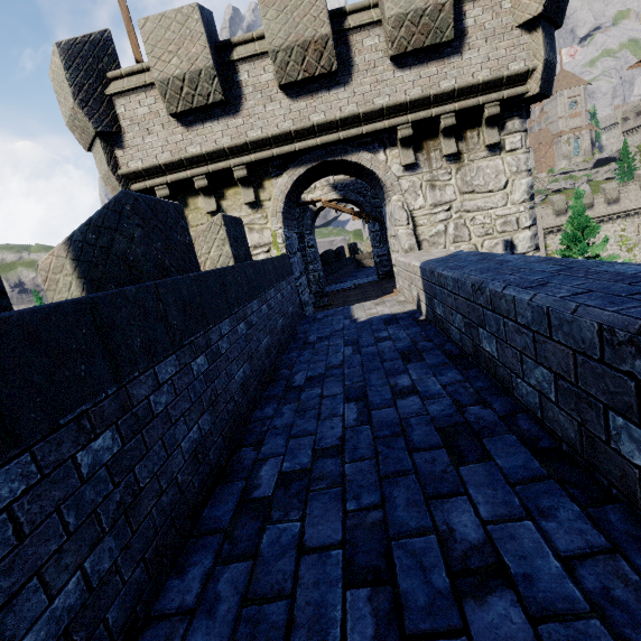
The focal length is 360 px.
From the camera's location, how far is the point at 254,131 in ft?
27.3

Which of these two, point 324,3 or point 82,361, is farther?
point 324,3

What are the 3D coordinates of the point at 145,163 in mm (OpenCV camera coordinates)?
(-4174, -3753, 8644)

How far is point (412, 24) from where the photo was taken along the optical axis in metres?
7.31

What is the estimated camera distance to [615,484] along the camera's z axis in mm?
1927

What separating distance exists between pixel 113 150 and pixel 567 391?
399 inches

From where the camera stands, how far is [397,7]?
23.6 feet

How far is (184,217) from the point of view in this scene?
16.4 ft

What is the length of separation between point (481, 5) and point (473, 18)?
0.28 metres

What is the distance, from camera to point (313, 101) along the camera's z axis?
8.11m

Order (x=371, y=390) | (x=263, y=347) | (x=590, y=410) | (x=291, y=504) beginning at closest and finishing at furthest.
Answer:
(x=590, y=410) → (x=291, y=504) → (x=371, y=390) → (x=263, y=347)

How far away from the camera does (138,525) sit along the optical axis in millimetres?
2054

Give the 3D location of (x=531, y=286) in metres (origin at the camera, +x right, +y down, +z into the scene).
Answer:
(1.61, -0.26, 2.69)

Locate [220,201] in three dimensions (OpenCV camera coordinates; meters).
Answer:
(-2.54, -3.03, 9.18)

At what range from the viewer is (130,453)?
2110 millimetres

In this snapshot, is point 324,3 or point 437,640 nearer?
point 437,640

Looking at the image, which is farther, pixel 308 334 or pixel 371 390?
pixel 308 334

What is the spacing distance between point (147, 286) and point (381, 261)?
1502cm

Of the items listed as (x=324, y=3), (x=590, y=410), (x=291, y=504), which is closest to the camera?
(x=590, y=410)

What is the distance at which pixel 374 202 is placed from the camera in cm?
1652

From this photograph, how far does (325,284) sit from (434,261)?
44.3 ft

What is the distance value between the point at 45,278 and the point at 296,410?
3.09 meters

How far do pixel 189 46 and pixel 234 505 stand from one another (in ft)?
29.2
